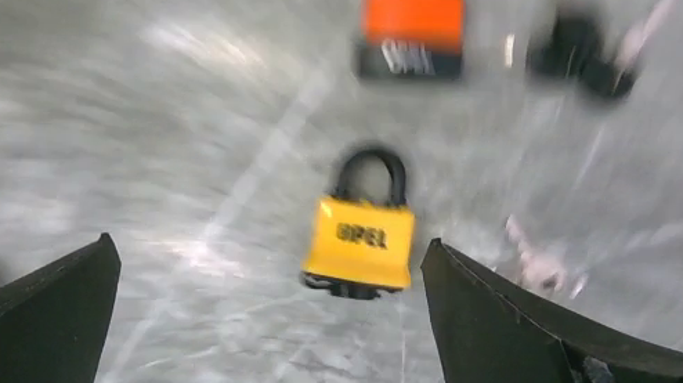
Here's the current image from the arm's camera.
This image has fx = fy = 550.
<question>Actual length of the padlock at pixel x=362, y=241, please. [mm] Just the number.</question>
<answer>71</answer>
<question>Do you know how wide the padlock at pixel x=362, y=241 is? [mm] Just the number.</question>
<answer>44</answer>
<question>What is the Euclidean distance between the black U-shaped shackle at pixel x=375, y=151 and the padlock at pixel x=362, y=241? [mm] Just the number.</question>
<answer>46</answer>
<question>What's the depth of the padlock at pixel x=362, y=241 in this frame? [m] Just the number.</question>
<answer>0.24</answer>
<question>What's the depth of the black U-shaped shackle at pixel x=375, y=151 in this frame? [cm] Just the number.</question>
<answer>26</answer>
